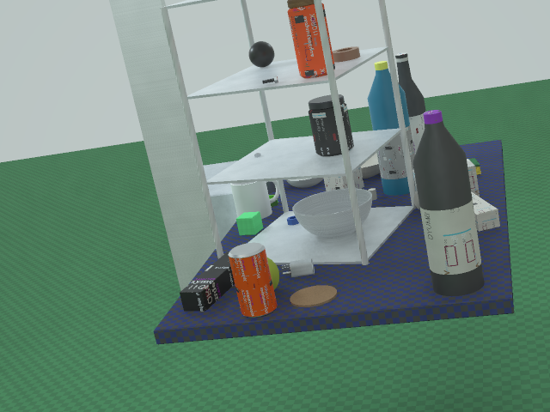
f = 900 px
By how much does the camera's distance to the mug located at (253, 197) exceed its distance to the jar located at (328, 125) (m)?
0.33 metres
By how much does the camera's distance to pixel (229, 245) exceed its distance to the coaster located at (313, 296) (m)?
0.39 metres
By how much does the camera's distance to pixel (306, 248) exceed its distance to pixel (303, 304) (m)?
0.28 metres
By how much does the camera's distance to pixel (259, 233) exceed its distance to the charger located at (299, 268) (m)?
0.30 metres
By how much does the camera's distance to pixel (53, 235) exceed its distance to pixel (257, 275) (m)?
3.19 metres
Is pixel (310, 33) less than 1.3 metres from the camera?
No
